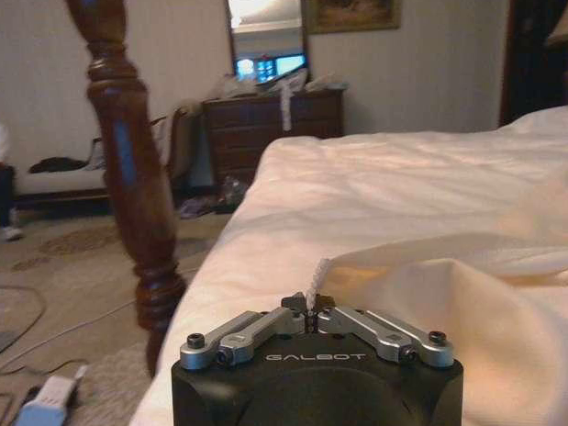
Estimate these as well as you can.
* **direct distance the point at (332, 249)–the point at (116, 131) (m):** 0.39
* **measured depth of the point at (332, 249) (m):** 0.38
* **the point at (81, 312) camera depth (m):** 1.59
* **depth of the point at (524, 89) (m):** 3.21
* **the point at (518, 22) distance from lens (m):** 3.14
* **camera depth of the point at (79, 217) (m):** 3.19
